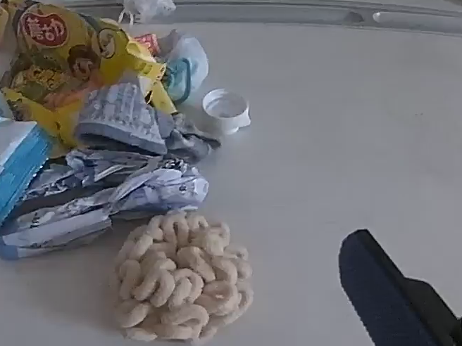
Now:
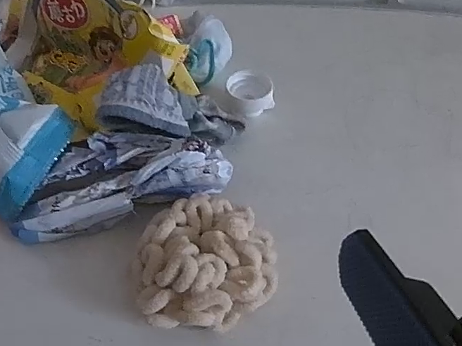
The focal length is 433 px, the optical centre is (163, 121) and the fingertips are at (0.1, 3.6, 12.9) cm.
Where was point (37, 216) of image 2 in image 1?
[17, 232]
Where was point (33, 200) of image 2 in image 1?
[12, 216]
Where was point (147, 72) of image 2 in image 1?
[124, 91]
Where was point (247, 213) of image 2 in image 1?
[222, 229]
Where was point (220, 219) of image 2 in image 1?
[196, 235]
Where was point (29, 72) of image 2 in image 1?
[9, 88]
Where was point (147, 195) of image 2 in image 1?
[124, 212]
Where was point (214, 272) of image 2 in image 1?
[191, 287]
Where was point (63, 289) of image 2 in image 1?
[42, 303]
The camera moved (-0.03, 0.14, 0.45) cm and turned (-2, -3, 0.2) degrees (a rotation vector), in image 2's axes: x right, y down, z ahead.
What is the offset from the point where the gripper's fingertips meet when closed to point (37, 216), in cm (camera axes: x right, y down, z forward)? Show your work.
Same point in image 1: (17, 232)
Lens distortion: too large to triangulate
Depth by eye ≈ 22.5 cm
Right of the camera ≈ -6.9 cm
Down from the camera ≈ 5.2 cm
From the fingertips = (right, down, depth) - fingertips = (-6.9, 5.2, 22.5) - (0.1, 3.6, 12.9) = (-7.0, 1.6, 9.6) cm
Between the fingers? no
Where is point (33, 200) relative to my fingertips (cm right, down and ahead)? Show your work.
Same point in image 1: (12, 216)
Lens distortion: too large to triangulate
Depth by eye ≈ 23.1 cm
Right of the camera ≈ -7.3 cm
Down from the camera ≈ 4.5 cm
From the fingertips = (right, down, depth) - fingertips = (-7.3, 4.5, 23.1) - (0.1, 3.6, 12.9) = (-7.4, 0.9, 10.2) cm
Between the fingers? no
